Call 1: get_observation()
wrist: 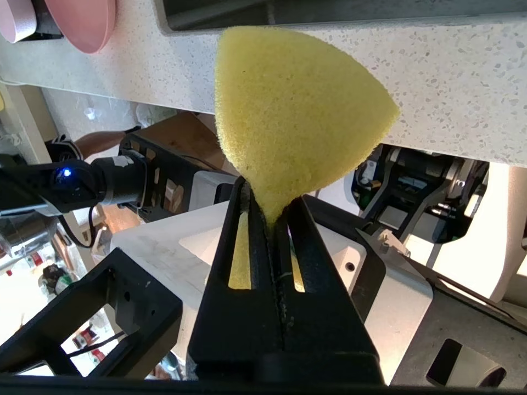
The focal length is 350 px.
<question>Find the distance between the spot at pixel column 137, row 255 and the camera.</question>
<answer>29.6 cm.</answer>
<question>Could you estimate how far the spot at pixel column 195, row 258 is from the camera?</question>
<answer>It's 31.1 cm away.</answer>
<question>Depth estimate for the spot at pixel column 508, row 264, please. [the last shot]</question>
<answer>99.5 cm or so.</answer>
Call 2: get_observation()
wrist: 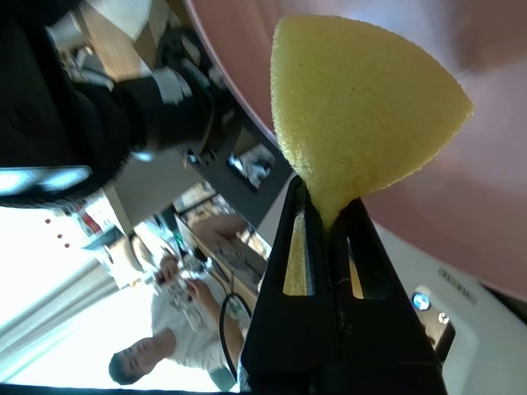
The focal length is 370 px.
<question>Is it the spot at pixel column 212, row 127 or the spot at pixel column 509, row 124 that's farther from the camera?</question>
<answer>the spot at pixel column 212, row 127</answer>
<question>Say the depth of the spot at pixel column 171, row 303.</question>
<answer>191.0 cm from the camera.</answer>
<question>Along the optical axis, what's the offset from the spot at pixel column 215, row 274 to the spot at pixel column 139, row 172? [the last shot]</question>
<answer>Looks like -32.5 cm.</answer>
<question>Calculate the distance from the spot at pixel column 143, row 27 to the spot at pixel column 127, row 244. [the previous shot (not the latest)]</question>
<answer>~31.7 cm</answer>
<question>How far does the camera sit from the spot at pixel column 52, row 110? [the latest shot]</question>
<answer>11.7 cm, roughly.</answer>
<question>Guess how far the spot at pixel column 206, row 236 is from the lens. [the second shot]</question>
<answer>Around 181.1 cm.</answer>
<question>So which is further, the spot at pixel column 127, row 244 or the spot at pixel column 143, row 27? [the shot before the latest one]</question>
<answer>The spot at pixel column 143, row 27 is more distant.</answer>
